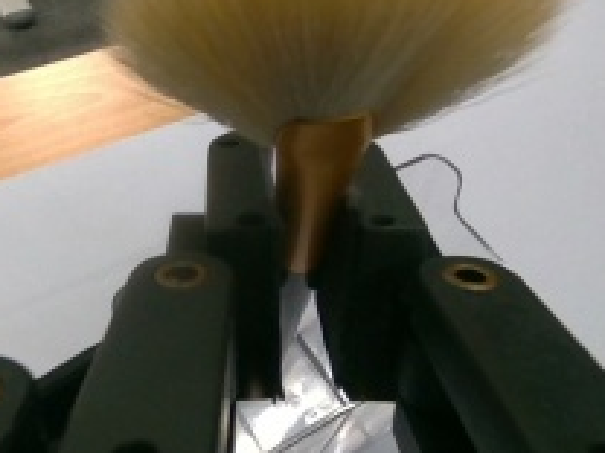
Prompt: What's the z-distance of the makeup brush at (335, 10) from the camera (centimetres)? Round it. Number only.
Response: 8

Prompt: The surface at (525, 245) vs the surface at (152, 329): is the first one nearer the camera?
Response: No.

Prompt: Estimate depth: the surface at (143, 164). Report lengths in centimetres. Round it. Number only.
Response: 34

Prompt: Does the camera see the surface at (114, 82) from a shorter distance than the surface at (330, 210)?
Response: No.

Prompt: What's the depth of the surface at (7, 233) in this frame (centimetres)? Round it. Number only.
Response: 29

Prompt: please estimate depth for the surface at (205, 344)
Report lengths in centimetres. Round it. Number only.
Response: 7

